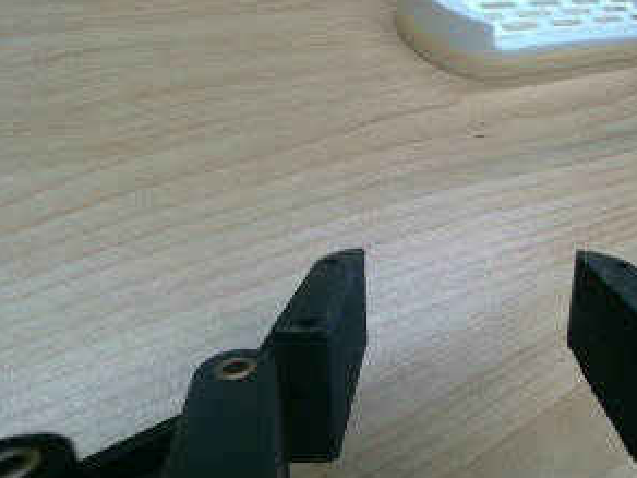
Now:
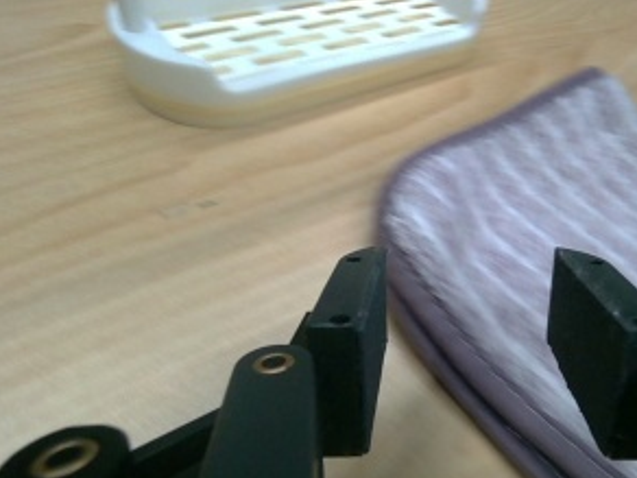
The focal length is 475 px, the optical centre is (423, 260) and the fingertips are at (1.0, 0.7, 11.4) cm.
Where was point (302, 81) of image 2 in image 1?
[545, 48]
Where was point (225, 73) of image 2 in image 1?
[494, 31]
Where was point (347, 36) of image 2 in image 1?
[567, 16]
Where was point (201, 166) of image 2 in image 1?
[467, 106]
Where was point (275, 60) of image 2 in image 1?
[516, 27]
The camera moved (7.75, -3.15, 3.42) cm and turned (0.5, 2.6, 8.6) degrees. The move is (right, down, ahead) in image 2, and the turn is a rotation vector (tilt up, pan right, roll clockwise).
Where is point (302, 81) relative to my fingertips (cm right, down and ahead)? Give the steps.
Match in image 1: (545, 48)
Lens distortion: small
Corrected for the turn = (545, 48) rotated by (-0.5, -2.6, -8.6) degrees = (490, 41)
Disparity in x = 490 - 302 = 188 px
Pixels from centre = 490 - 423 = 67 px
Depth = (focal length × move right - pixels from centre × move ahead) / disparity = (475 × 7.75 - 67 × 3.42) / 188 = (3681.25 - 229.14) / 188 = 3452.11 / 188 = 18.4 cm
Right of the camera = (x - centre x) × depth / focal length = (302 - 423) × 18.4 / 475 = -4.7 cm
Down from the camera = (y - centre y) × depth / focal length = (81 - 260) × 18.4 / 475 = -6.9 cm
From the fingertips = (right, down, depth) - fingertips = (-4.7, -6.9, 18.4) - (1.0, 0.7, 11.4) = (-5.7, -7.6, 7.0) cm
Between the fingers? no
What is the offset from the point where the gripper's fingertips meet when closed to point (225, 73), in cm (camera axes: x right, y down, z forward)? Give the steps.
Match in image 1: (494, 31)
Lens distortion: small
Corrected for the turn = (494, 31) rotated by (-0.5, -2.6, -8.6) degrees = (438, 31)
Disparity in x = 438 - 225 = 213 px
Pixels from centre = 438 - 423 = 15 px
Depth = (focal length × move right - pixels from centre × move ahead) / disparity = (475 × 7.75 - 15 × 3.42) / 213 = (3681.25 - 51.3) / 213 = 3629.95 / 213 = 17.0 cm
Right of the camera = (x - centre x) × depth / focal length = (225 - 423) × 17.0 / 475 = -7.1 cm
Down from the camera = (y - centre y) × depth / focal length = (73 - 260) × 17.0 / 475 = -6.7 cm
From the fingertips = (right, down, depth) - fingertips = (-7.1, -6.7, 17.0) - (1.0, 0.7, 11.4) = (-8.1, -7.4, 5.6) cm
Between the fingers? no
